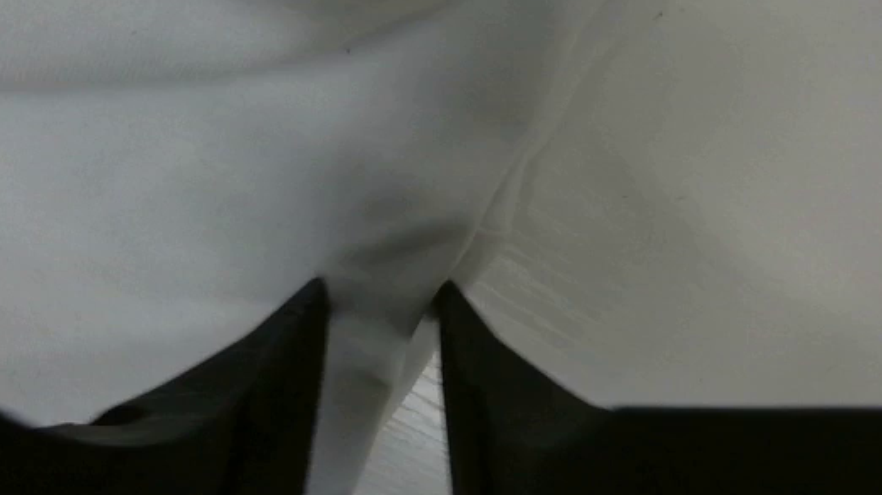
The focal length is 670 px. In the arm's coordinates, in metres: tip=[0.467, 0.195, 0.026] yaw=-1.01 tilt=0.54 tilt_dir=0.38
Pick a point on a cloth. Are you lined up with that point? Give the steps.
Cloth: at (186, 65)
Going straight down, the gripper lands at: (379, 286)
Offset right in the picture ~ -0.039 m
Offset up in the picture ~ 0.051 m
Picture right, in the arm's axes = (cos(yaw), sin(yaw)) = (cos(-1.01), sin(-1.01)) = (0.532, -0.847)
Picture up, in the arm's axes = (-sin(yaw), cos(yaw)) = (0.847, 0.532)
Move = offset right * picture right + offset up * picture up = -0.039 * (0.532, -0.847) + 0.051 * (0.847, 0.532) = (0.022, 0.060) m
Target = tip + move = (0.467, 0.195) + (0.022, 0.060) = (0.489, 0.255) m
Distance to move = sqrt(0.022**2 + 0.060**2) = 0.064 m
Lined up (within 0.02 m)? 0.064 >= 0.02, so no
